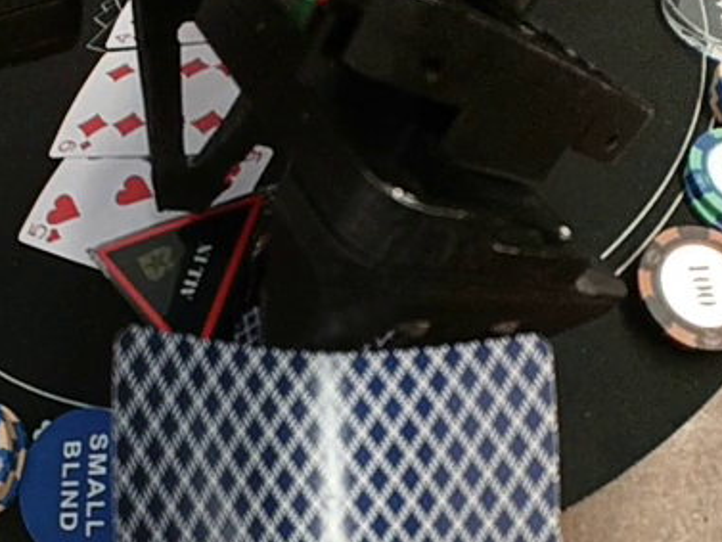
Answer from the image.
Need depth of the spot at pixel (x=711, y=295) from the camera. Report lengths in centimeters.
16.5 cm
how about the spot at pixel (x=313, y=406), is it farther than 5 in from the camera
no
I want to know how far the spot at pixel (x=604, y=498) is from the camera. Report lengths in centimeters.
15.4 cm
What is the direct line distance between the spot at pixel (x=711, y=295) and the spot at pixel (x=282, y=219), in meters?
0.134 m
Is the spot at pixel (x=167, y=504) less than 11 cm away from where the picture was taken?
yes
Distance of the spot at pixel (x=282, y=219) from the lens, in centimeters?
8.8 cm
